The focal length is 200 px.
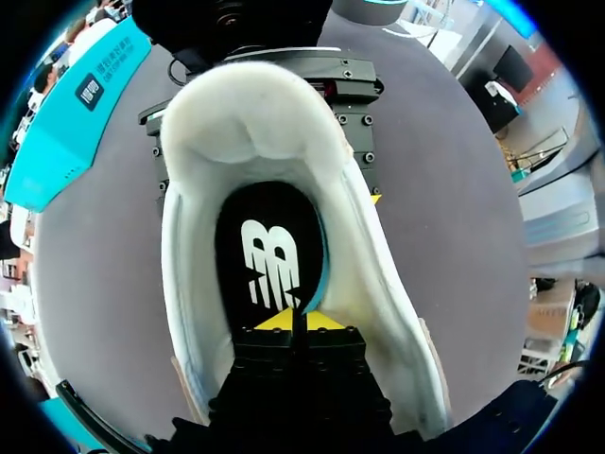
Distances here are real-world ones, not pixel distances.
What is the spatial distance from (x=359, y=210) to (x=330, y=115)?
0.102 feet

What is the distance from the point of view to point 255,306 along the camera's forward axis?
0.103 meters

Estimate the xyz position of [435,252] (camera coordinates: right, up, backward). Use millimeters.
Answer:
(122, -19, -152)

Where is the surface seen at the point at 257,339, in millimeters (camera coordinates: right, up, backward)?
(-19, -48, -78)

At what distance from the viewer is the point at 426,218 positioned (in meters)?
0.157

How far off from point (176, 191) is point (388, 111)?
8.69 inches

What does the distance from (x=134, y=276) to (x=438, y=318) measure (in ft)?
0.923

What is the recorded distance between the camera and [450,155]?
174 mm

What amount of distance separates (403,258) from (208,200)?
147mm

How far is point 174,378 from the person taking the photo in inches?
4.58

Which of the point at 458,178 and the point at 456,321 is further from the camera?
the point at 458,178

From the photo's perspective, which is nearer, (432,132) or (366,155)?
(366,155)

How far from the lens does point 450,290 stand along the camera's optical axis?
5.75 inches

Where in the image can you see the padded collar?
(254, 103)

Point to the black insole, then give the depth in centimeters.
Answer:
(270,241), 10.1 centimeters

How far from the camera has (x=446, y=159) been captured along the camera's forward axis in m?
0.172

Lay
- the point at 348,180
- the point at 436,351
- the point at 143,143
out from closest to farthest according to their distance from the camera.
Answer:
the point at 348,180 < the point at 436,351 < the point at 143,143

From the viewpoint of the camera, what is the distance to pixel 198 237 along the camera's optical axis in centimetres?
7.4

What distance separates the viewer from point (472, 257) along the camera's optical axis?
0.504 ft
